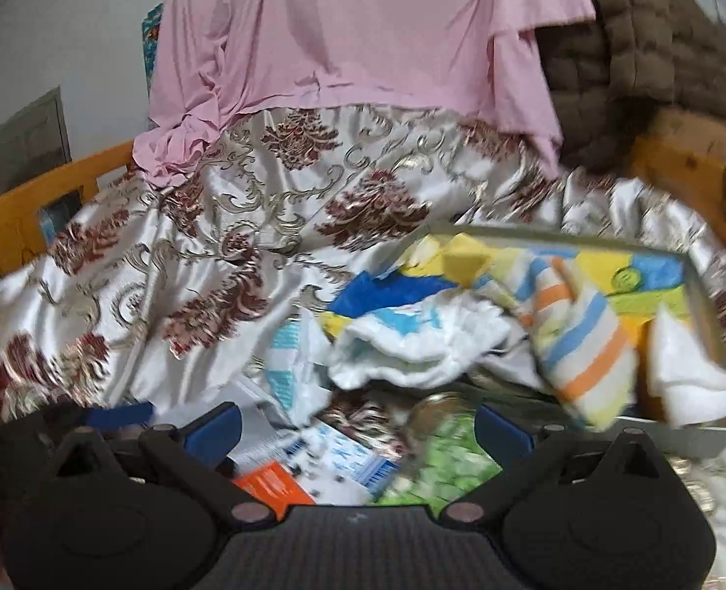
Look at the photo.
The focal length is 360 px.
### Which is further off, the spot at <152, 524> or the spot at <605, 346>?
The spot at <605, 346>.

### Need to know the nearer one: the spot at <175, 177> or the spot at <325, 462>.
The spot at <325, 462>.

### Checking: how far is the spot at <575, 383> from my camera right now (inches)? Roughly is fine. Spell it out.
Seven inches.

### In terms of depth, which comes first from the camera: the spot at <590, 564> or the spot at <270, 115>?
The spot at <590, 564>.

